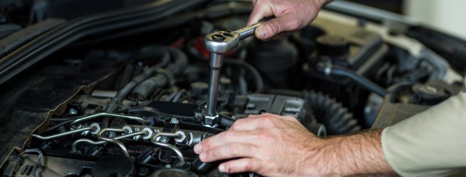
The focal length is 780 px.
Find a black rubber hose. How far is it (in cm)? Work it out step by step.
Position in the image: (326, 111)
Opposite edges: (269, 90), (360, 129)
Size in pixels = √((360 − 269)² + (129 − 90)²) = 99 px
Real size ≈ 19.9 cm
Distance from the camera = focal length × real size ÷ size in pixels = 780 × 19.9 ÷ 99 = 156.8 cm
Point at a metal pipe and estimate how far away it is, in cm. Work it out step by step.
Position in the image: (111, 115)
Opposite edges: (69, 123), (149, 120)
Size in pixels = √((149 − 69)² + (123 − 120)²) = 80 px
Real size ≈ 12.6 cm
Distance from the camera = focal length × real size ÷ size in pixels = 780 × 12.6 ÷ 80 = 122.8 cm
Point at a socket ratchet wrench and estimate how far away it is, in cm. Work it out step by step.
Position in the image: (216, 63)
Opposite edges: (204, 124), (230, 31)
Size in pixels = √((230 − 204)² + (124 − 31)²) = 97 px
Real size ≈ 15.0 cm
Distance from the camera = focal length × real size ÷ size in pixels = 780 × 15.0 ÷ 97 = 120.6 cm
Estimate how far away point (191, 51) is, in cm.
171.8
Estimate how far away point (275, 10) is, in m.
1.444
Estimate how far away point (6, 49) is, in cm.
130.2
